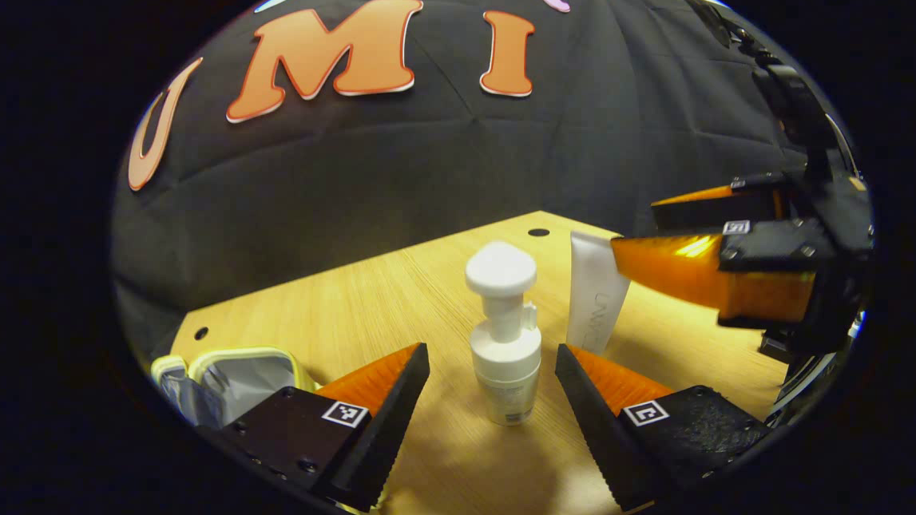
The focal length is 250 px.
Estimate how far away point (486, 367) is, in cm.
13.6
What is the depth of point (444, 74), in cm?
44.7
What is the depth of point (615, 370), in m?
0.11
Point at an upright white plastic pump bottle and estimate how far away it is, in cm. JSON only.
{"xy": [504, 330], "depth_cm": 12.9}
